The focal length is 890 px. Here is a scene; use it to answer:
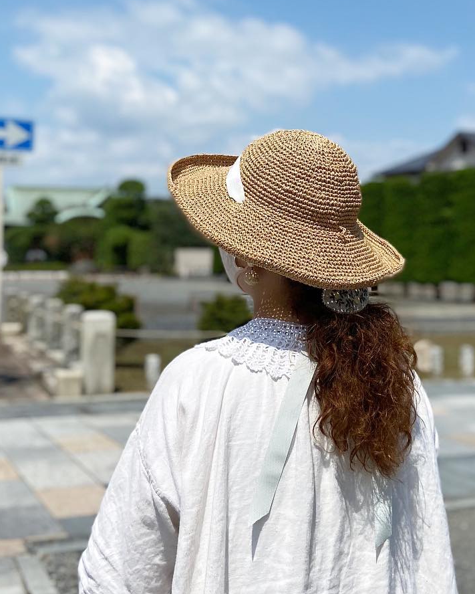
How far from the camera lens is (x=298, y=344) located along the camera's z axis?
1.65 meters

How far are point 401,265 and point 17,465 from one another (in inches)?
252

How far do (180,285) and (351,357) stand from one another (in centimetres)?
3911

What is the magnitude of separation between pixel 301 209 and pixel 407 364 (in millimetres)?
356

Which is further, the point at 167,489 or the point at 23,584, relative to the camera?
the point at 23,584

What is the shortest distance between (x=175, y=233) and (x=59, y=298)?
1381 inches

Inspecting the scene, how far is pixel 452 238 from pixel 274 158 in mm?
36400

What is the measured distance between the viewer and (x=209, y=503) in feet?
5.23

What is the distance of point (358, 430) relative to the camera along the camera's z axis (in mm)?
1572

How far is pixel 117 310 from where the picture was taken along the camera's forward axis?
15.1 m

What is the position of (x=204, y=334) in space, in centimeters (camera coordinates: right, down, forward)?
(-44, 50, 1219)

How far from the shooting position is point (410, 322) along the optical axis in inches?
897

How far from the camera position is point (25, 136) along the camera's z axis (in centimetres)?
1013

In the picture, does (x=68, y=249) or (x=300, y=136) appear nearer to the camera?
(x=300, y=136)

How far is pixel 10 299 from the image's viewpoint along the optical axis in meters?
19.0

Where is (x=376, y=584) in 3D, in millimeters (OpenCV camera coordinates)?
(256, 524, 1683)

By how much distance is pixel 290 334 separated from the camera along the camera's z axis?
5.44 ft

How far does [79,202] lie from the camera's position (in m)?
60.9

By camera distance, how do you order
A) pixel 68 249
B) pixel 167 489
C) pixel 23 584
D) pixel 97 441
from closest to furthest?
pixel 167 489 → pixel 23 584 → pixel 97 441 → pixel 68 249

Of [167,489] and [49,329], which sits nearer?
[167,489]

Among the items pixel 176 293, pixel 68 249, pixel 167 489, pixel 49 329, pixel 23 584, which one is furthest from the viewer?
pixel 68 249

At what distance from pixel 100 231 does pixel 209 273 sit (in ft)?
22.4

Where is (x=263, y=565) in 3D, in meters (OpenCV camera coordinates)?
(0.05, 0.47, 1.62)
